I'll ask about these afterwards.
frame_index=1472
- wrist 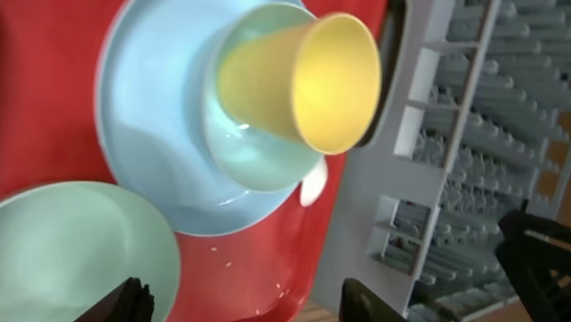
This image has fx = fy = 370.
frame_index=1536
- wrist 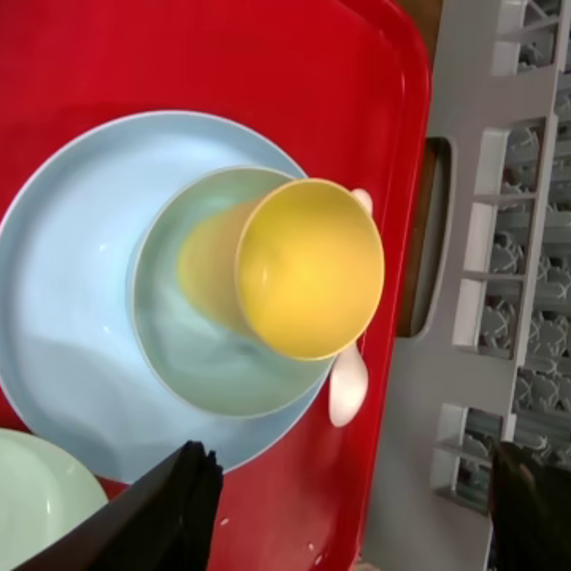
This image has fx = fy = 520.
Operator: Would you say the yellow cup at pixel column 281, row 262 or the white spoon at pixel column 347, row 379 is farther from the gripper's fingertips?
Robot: white spoon
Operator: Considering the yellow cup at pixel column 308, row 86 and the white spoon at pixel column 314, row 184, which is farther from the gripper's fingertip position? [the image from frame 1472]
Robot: white spoon
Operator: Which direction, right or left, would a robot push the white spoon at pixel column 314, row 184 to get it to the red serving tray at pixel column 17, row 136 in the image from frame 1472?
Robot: left
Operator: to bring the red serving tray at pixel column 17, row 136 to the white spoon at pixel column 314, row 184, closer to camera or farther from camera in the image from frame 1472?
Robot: farther
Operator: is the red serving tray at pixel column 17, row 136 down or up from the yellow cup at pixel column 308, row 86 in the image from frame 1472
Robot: down
